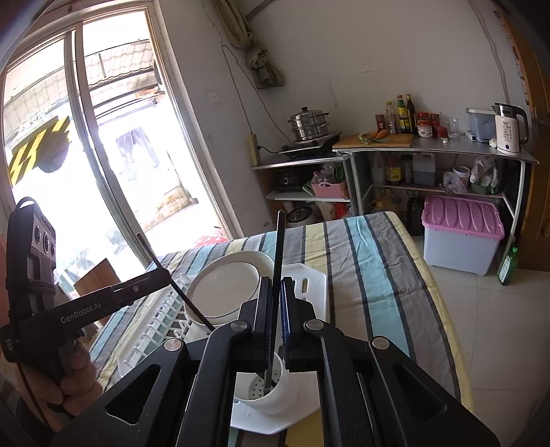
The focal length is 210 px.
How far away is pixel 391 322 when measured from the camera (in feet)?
0.791

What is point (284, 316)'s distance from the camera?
0.086 m

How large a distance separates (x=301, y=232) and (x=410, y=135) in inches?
39.88

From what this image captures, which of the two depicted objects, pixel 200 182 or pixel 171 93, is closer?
pixel 171 93

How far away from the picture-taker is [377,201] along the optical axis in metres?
1.308

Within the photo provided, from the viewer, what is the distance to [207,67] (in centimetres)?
108.4

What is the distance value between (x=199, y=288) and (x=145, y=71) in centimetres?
324.9

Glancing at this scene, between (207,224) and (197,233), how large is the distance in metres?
0.181

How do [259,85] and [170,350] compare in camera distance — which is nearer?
[170,350]

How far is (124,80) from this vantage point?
1.762m

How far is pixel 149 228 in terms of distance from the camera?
2729 millimetres

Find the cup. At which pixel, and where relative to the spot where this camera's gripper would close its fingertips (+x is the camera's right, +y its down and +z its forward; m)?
(275, 395), offset (0.001, 0.122, 0.030)

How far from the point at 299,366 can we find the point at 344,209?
1493 millimetres

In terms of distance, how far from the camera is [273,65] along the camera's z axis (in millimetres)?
1353

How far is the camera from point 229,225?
61.23 inches

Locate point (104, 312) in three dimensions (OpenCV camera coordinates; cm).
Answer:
(-10.8, 5.2, 9.5)

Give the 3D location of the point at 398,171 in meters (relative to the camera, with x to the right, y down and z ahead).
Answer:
(0.814, -0.389, 1.162)

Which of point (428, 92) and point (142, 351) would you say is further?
point (428, 92)
